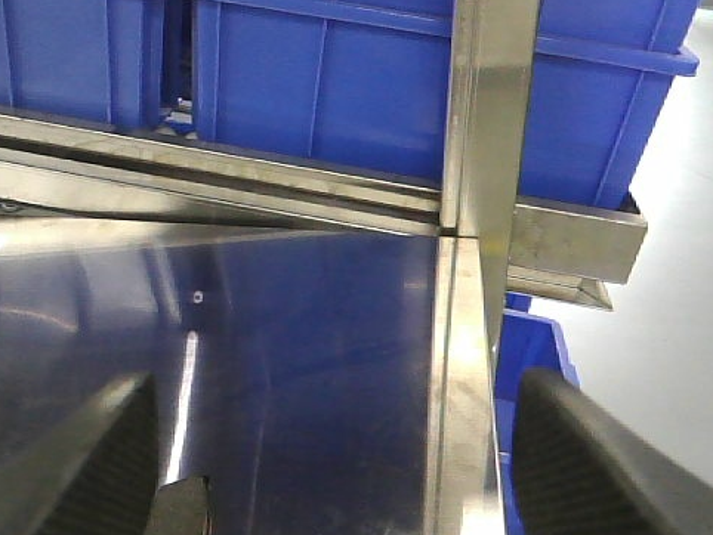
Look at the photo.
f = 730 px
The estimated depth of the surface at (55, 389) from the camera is 488mm.
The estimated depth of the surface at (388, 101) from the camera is 717mm.
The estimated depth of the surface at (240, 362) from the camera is 519mm.
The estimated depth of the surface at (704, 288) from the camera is 2194mm.
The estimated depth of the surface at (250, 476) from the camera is 431mm.
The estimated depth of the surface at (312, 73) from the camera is 709mm.
